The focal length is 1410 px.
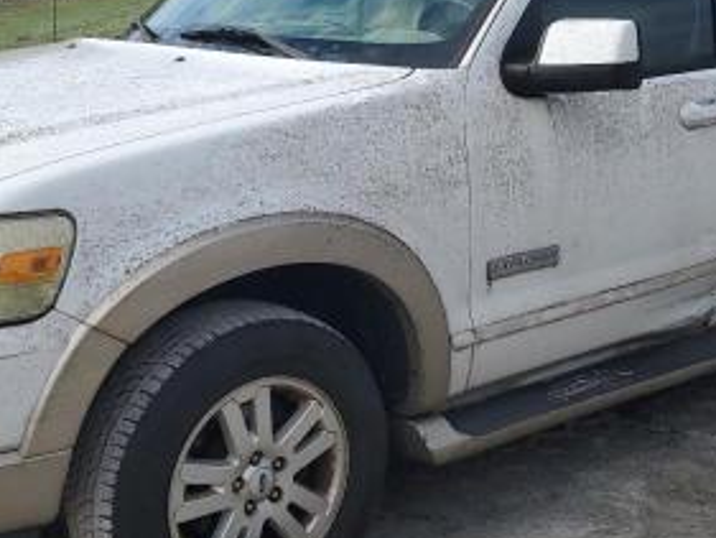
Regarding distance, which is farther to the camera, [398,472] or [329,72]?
[398,472]

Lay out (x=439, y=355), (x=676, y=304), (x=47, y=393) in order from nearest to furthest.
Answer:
(x=47, y=393), (x=439, y=355), (x=676, y=304)

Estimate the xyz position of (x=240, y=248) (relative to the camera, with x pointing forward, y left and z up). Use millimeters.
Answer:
(3188, 266, 46)

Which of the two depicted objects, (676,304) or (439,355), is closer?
(439,355)

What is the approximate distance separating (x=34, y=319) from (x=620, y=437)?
242cm

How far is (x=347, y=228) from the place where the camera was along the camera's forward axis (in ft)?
11.0

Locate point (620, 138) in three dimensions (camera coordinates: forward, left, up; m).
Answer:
(3.95, -0.74, 0.37)

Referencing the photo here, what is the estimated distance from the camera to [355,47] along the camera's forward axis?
12.5 ft

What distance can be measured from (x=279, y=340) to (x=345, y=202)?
0.38m

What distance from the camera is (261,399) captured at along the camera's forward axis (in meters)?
3.25

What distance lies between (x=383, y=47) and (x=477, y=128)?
375mm

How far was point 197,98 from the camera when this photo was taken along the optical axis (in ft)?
11.4

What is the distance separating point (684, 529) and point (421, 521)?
0.75m

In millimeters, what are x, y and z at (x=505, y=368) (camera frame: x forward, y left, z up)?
(3827, -402, -270)

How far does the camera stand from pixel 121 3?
29971mm

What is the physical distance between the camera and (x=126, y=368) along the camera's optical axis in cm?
310

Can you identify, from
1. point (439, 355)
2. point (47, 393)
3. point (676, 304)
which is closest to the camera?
point (47, 393)

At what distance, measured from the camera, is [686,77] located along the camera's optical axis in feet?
13.7

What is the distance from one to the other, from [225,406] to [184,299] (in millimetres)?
268

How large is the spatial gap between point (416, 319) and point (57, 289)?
0.98m

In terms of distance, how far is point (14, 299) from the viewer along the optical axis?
2.90m

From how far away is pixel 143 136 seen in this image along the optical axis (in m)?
3.17

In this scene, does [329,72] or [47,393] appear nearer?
[47,393]
